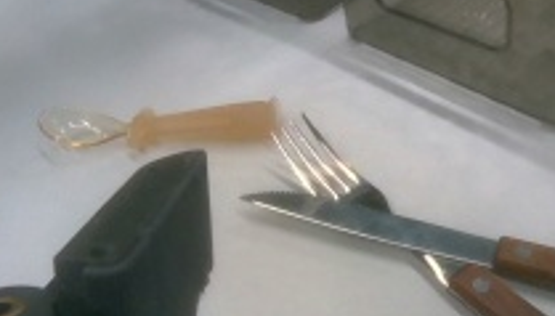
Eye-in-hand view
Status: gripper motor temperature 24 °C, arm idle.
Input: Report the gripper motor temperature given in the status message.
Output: 24 °C
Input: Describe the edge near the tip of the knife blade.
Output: Serrated
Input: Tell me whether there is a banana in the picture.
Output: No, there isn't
Input: Estimate the camera's range to pixel [219, 46]. Tell me briefly.
Output: The camera is 0.371 metres from pixel [219, 46].
Input: Next: depth of pixel [460, 195] minus depth of the riveted reddish wooden handle at [532, 261]. Tell me briefly.
Output: That's about 0.044 metres.
Input: Camera-to-pixel [144, 280] range? Tell me briefly.
Output: Roughly 0.072 metres from the viewpoint.
Input: Estimate the camera's range to the stubby amber translucent handle at [173, 126]. Tell me briefly.
Output: It's roughly 0.302 metres from the lens.
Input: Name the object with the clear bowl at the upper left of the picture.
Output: It is a small spoon with a peach-coloured handle.
